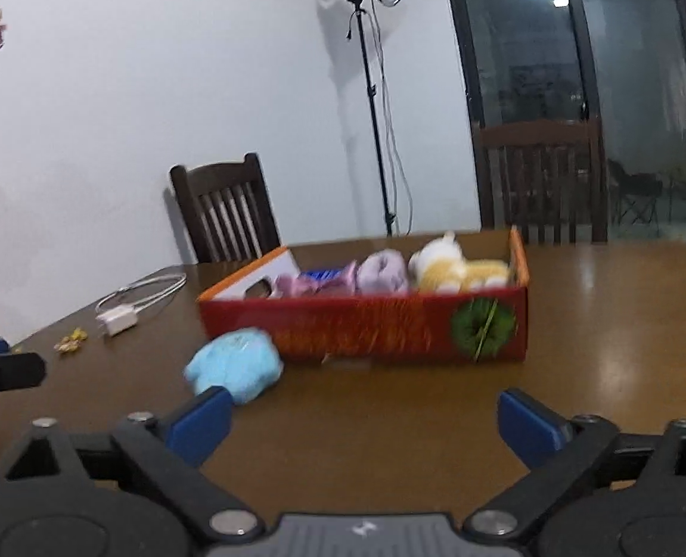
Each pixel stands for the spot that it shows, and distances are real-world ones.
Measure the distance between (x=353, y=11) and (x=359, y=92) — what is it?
1.373 ft

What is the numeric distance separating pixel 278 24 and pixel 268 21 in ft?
0.225

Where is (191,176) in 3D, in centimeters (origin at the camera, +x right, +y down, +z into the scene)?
(-38.2, -25.8, 105.3)

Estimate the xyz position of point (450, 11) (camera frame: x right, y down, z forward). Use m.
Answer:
(0.478, -1.234, 1.728)

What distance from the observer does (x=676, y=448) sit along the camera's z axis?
67 mm

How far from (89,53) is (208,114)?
444 millimetres

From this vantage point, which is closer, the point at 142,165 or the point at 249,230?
the point at 142,165

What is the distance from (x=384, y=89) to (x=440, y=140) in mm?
350

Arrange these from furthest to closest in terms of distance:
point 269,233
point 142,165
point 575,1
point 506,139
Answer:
point 575,1 > point 269,233 > point 506,139 > point 142,165

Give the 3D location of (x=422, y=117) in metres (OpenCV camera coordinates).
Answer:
(0.358, -0.743, 1.930)

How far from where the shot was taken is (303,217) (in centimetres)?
171.7

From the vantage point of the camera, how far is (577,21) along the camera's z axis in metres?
1.576

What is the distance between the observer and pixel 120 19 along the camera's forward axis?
0.852 m

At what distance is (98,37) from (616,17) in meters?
2.085

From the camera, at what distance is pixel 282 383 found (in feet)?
1.320

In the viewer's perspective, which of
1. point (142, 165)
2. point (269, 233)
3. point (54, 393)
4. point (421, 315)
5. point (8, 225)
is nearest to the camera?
point (421, 315)

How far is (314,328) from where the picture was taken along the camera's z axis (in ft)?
1.363

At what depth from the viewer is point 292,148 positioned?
1645 millimetres

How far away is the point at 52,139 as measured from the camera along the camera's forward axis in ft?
2.388

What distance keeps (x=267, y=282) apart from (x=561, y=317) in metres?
0.366

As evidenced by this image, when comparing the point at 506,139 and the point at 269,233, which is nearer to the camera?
the point at 506,139

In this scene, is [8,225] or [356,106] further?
[356,106]

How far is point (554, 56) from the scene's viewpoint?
172.3cm
